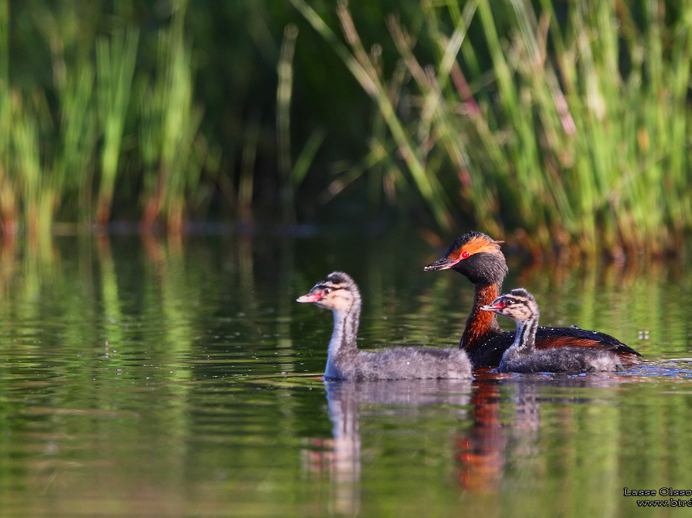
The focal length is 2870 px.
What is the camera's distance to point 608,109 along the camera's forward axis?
28.1 m

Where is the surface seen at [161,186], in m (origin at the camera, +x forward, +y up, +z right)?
(41.98, 1.06, -2.70)

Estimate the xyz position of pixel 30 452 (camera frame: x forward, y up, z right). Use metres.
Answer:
(12.14, -0.82, -1.33)

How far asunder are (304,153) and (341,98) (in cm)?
98

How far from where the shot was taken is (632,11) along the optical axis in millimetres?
32643

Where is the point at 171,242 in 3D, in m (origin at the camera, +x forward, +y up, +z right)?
(40.10, 0.23, -2.44)

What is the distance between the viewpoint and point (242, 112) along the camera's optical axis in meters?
47.5

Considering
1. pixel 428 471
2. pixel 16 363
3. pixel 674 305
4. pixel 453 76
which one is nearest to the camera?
pixel 428 471

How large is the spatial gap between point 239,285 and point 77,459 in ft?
56.5

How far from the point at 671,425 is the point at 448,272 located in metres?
21.0

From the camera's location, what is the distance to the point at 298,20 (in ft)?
134

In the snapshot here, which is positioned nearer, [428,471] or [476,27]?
[428,471]

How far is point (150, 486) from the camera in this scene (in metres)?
10.9

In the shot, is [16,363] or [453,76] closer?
[16,363]

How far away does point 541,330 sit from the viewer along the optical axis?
17.4 metres

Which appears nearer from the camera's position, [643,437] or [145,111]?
[643,437]

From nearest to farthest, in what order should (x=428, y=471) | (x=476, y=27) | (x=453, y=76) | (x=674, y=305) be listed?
1. (x=428, y=471)
2. (x=674, y=305)
3. (x=453, y=76)
4. (x=476, y=27)

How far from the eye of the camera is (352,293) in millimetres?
16562

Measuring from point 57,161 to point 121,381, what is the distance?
2432cm

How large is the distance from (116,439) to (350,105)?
29.4 m

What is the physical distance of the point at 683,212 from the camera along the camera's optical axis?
30.1 meters

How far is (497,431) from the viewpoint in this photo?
41.8 feet

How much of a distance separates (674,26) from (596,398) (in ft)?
49.1
